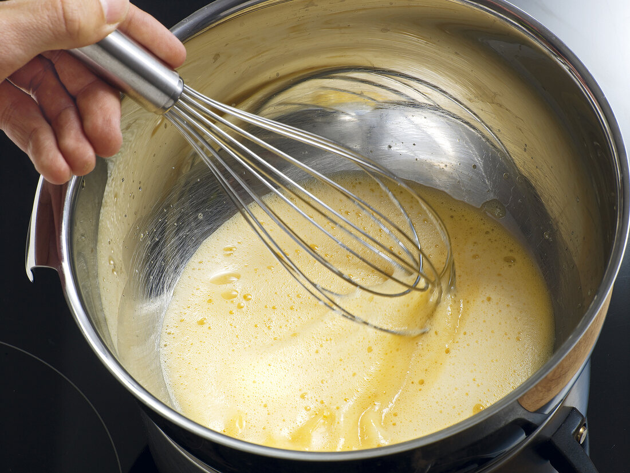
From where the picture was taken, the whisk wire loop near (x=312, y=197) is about 0.412m away.
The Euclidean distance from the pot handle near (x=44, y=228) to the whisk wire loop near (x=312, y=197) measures 0.117m.
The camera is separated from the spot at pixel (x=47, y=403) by 0.423m.
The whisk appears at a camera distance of 0.452m.
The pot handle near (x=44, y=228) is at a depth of 0.379m.
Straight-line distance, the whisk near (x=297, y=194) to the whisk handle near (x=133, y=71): 0.121m.
